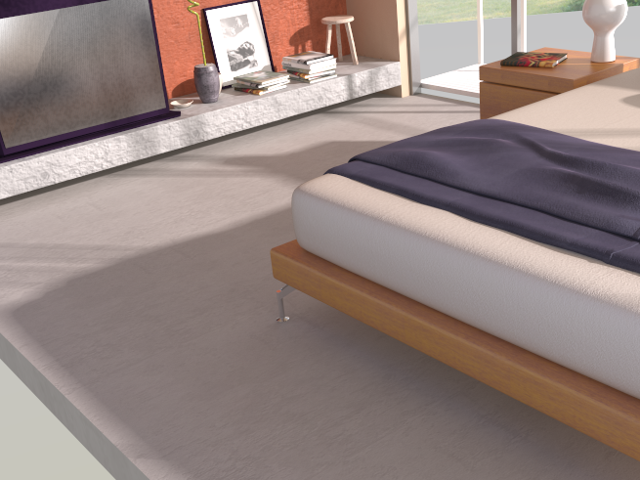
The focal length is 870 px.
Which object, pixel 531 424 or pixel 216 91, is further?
pixel 216 91

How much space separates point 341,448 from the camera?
8.64 ft

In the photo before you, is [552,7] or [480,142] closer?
[480,142]

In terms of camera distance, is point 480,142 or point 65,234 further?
point 65,234

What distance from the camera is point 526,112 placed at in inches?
149

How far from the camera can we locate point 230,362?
3.17 meters

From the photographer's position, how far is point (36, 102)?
4961 mm

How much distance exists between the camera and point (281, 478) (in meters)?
2.53

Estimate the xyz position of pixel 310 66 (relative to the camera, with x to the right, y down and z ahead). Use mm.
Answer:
(-67, -1190, 5988)

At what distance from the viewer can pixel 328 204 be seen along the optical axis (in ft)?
9.91

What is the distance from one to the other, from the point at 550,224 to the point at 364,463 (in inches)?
35.6

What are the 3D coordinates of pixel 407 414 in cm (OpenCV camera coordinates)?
(28, 56, 276)

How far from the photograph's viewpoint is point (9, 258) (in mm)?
4308

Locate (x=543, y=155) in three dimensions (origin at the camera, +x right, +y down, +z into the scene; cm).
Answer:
(80, -30, 310)

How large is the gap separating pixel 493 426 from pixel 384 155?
3.73ft

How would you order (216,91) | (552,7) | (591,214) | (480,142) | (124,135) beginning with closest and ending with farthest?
(591,214)
(480,142)
(124,135)
(216,91)
(552,7)

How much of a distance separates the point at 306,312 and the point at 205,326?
404mm

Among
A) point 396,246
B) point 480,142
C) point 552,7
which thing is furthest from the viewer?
point 552,7

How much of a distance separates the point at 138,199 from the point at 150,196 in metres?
0.08

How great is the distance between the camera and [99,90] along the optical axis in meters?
5.17

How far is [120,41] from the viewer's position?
5.19 m

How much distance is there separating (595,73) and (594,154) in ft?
4.67

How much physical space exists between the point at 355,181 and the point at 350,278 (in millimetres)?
377
